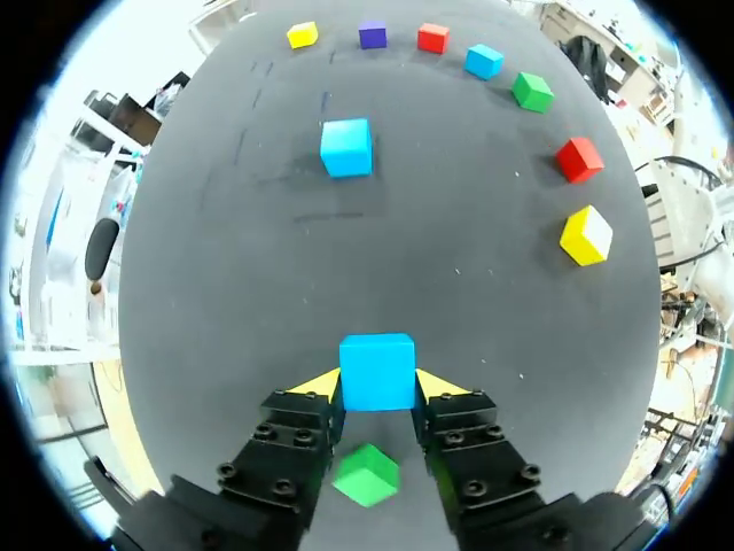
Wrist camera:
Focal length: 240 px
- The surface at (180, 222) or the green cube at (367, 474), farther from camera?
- the surface at (180, 222)
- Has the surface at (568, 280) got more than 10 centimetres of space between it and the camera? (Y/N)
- Y
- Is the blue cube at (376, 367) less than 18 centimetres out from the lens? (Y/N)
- Y
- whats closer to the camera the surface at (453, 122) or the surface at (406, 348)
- the surface at (406, 348)
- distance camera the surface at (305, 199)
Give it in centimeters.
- 16 centimetres
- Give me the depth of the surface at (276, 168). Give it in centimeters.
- 17 centimetres
